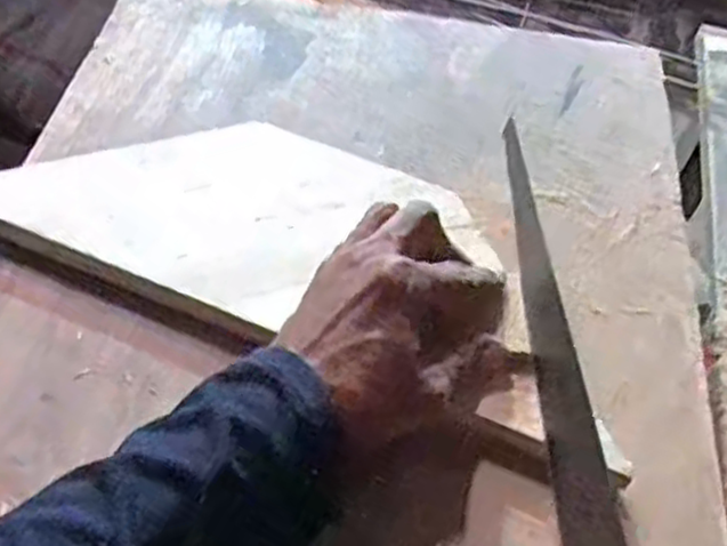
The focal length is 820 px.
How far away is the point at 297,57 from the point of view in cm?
57.0

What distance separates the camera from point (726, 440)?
0.50 meters

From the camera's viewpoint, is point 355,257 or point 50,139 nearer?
point 355,257

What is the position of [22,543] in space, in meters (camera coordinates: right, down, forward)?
(-0.115, 0.091, 0.272)

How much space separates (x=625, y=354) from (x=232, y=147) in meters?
0.26

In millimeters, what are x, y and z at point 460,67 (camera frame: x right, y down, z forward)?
(69, -146, 586)

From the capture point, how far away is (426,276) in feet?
1.18

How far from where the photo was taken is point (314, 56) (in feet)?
1.88

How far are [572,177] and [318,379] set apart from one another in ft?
0.86

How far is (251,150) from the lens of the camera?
49.2 centimetres

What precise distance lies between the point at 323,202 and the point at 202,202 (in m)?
0.07

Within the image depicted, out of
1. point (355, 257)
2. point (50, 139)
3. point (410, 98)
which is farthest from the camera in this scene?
point (410, 98)

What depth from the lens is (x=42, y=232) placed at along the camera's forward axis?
1.357 ft

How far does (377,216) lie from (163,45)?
26.0 cm

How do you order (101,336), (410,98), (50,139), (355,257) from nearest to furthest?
(355,257) → (101,336) → (50,139) → (410,98)

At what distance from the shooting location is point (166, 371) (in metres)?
0.41

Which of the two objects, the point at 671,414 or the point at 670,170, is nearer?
the point at 671,414

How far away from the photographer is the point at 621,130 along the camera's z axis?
556mm

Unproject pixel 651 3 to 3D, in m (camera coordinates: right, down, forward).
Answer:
(0.780, -0.731, 2.262)

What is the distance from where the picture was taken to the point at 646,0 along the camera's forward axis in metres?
2.26

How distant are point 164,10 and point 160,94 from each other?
95mm

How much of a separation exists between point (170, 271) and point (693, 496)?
0.28 m

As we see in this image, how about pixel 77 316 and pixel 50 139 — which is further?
pixel 50 139
